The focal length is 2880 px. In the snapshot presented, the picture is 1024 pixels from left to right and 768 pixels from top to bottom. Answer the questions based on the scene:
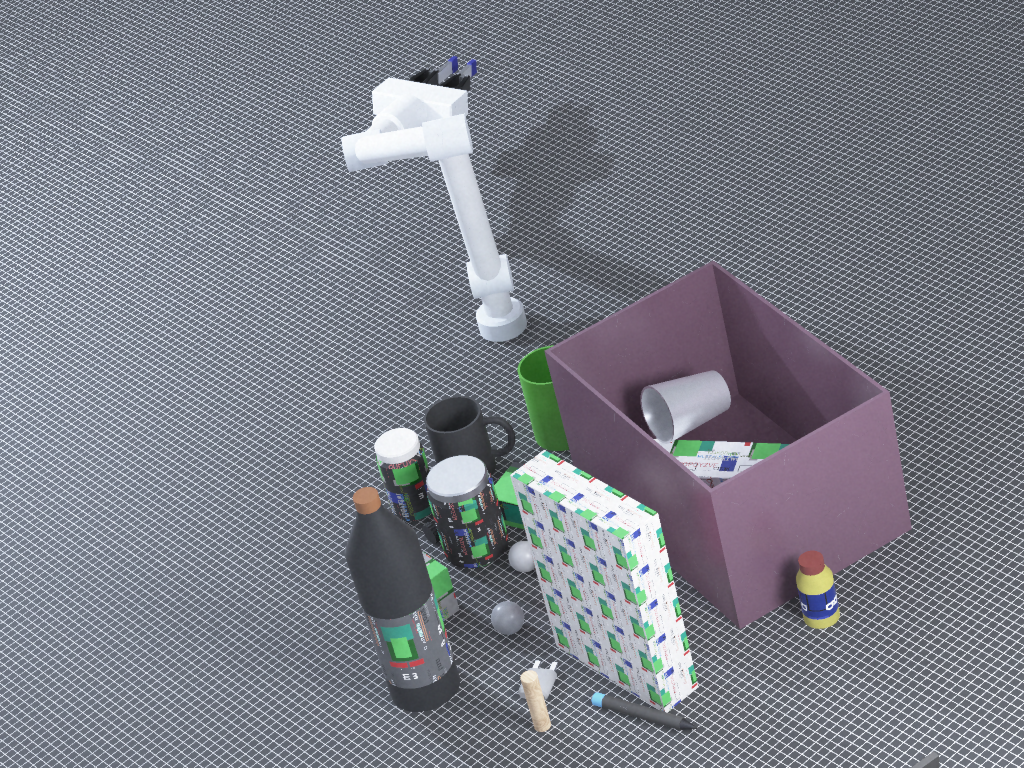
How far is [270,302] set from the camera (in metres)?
4.238

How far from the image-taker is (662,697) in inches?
133.11

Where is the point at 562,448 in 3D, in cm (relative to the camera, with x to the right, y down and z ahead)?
(6.7, 8.6, 382.2)

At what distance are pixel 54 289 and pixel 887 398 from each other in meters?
1.498

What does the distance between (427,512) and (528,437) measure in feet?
0.625

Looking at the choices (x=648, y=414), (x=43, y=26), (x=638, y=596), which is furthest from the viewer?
(x=43, y=26)

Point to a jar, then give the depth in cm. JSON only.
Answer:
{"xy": [466, 512], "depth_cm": 361.1}

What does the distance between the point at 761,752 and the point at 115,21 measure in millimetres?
2225

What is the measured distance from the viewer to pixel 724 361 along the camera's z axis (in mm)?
3796

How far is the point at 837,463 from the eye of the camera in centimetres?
344.0

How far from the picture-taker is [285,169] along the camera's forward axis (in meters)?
4.518

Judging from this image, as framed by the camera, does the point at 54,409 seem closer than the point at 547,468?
No

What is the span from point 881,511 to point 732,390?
14.87 inches

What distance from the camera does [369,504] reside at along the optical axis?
3324 mm

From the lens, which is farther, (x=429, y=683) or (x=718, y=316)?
(x=718, y=316)

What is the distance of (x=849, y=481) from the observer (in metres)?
3.465

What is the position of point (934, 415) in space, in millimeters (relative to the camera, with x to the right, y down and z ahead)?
(546, 41, 3723)

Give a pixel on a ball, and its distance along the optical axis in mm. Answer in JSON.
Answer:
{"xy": [521, 557], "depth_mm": 3622}

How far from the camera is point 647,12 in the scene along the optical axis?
4664mm
